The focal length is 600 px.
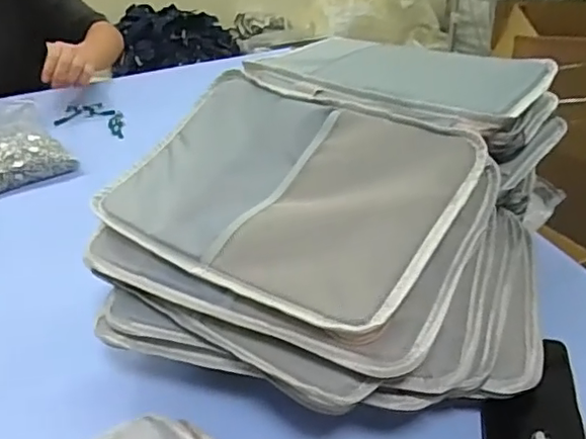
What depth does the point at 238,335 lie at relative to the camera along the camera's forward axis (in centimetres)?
46.4

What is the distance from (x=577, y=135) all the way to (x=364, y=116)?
1.36 m

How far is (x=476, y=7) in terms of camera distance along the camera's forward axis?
2.46 metres

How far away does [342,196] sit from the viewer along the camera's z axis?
1.651 feet

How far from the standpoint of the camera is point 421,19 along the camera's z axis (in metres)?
2.51

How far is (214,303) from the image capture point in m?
0.47

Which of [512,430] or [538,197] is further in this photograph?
[538,197]

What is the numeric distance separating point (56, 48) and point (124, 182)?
2.137ft

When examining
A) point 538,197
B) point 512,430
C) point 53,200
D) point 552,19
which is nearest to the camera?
point 512,430

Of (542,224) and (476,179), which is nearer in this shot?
(476,179)

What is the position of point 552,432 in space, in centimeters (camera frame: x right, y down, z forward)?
(21.3, 17.5, 49.3)

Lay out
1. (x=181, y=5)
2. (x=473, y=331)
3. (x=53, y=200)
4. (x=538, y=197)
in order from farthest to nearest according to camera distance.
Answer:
(x=181, y=5)
(x=538, y=197)
(x=53, y=200)
(x=473, y=331)

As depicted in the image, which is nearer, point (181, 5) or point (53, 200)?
point (53, 200)

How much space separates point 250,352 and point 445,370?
146mm

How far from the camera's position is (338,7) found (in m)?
2.43

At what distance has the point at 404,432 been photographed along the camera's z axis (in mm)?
511

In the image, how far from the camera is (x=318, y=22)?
243.3 centimetres

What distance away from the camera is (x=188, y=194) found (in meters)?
0.51

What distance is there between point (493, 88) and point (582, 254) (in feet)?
1.95

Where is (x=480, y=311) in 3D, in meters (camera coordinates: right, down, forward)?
(0.149, 0.073, 0.476)

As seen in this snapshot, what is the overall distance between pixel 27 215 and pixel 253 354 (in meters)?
0.50

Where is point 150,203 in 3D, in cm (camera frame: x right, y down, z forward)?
(-12.3, -1.4, 51.3)

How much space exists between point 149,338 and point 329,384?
0.17 m
